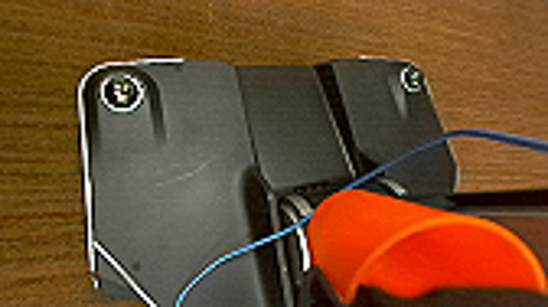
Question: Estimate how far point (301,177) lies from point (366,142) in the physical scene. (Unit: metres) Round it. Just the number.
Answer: 0.14

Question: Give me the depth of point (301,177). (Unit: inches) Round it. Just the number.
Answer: 20

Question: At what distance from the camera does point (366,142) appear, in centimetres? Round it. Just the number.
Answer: 54

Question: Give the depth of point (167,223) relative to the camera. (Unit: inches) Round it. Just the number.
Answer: 15

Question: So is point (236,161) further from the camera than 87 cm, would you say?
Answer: no

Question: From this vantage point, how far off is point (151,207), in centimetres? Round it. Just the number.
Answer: 39

